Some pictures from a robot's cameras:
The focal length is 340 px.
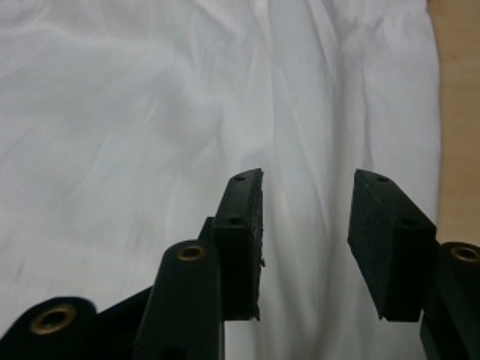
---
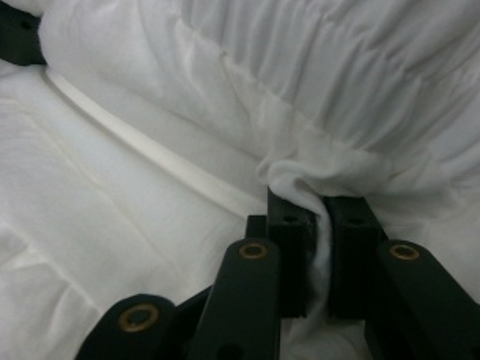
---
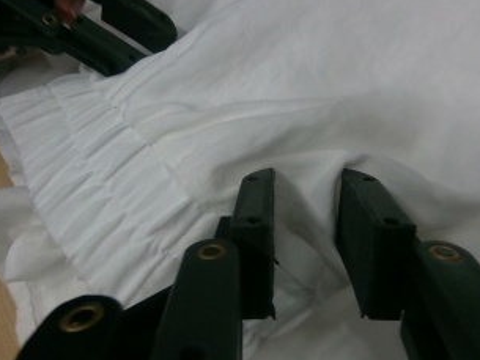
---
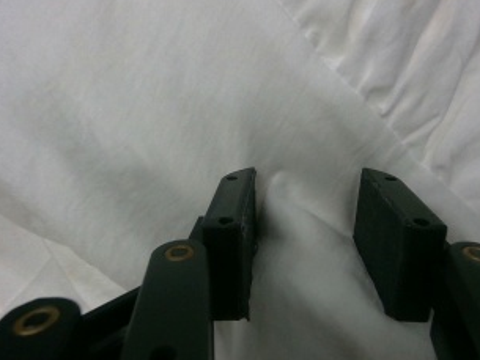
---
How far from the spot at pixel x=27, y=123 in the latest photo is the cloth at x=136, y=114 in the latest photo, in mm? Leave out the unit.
57
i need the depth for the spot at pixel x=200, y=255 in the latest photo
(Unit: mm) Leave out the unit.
71
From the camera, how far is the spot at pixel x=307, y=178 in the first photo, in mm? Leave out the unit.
193
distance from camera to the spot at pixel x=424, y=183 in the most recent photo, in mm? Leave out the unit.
126
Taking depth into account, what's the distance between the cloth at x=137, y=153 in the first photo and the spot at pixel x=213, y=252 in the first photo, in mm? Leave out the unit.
195
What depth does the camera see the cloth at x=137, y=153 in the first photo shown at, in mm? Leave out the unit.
253
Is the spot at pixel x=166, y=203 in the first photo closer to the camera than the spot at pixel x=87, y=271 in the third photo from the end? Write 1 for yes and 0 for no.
0
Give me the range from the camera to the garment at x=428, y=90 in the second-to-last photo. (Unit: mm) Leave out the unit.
120
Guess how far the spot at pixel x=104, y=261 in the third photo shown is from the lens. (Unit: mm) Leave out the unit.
115
